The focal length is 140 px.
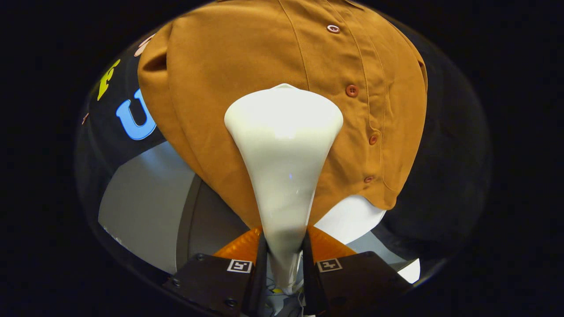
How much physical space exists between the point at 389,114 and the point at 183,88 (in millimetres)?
244

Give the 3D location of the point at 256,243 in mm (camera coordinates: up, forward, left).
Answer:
(-72, 97, 23)

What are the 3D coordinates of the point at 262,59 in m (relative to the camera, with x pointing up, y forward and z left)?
(0.109, 0.096, 0.020)

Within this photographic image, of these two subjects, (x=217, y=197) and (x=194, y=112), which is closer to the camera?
(x=194, y=112)

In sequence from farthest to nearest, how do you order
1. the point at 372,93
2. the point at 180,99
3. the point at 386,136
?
1. the point at 386,136
2. the point at 372,93
3. the point at 180,99

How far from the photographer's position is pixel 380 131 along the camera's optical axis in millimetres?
153

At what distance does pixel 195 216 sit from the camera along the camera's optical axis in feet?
0.441

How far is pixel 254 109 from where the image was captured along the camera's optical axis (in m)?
0.107

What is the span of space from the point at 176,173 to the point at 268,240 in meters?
0.167

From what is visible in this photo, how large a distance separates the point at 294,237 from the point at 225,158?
106 millimetres

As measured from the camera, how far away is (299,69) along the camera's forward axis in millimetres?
105

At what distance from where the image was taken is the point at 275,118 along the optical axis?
0.345 feet

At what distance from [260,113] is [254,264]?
124mm

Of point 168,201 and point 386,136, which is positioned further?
point 386,136

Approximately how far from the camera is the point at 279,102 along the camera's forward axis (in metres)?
0.107

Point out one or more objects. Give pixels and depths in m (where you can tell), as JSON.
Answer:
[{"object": "brown shirt", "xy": [228, 66], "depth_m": 0.094}, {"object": "cream garment steamer", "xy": [283, 145]}]

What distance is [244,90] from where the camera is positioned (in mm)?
109

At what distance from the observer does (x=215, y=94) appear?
10.7 cm
